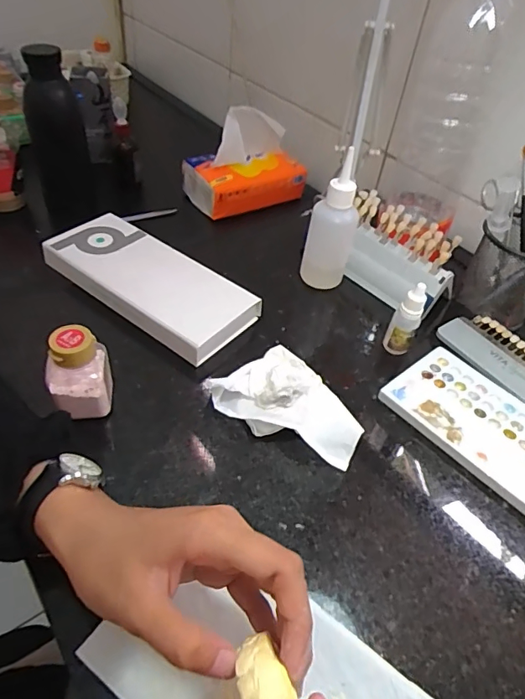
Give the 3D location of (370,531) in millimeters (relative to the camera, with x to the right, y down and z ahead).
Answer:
(76, 129, 338)

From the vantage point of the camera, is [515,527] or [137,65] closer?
[515,527]

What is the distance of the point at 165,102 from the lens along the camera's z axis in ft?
3.505

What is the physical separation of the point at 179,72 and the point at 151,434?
1358mm

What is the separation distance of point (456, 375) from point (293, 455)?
178mm

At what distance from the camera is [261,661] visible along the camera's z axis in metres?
0.201

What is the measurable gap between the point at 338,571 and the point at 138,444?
172 mm

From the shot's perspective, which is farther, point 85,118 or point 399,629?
point 85,118

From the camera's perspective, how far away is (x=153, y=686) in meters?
0.262

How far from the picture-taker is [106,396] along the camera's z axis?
14.53 inches

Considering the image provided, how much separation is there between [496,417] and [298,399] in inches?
6.79

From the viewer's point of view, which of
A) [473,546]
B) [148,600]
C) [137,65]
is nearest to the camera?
[148,600]

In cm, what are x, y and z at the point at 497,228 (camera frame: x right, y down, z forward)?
(24.1, -12.4, 49.1)

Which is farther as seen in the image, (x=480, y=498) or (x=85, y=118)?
(x=85, y=118)

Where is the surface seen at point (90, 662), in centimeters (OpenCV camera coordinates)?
(-9.6, 17.4, 26.6)

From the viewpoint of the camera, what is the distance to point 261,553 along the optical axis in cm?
21.5

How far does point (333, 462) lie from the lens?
1.147ft

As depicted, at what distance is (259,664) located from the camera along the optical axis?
20.0 centimetres

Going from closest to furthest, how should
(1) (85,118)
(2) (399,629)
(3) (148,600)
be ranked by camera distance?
(3) (148,600)
(2) (399,629)
(1) (85,118)

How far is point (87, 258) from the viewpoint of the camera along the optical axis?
0.490 meters

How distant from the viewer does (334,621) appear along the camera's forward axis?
0.291 m

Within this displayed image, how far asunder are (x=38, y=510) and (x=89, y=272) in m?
0.273

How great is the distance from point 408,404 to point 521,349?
15.8cm
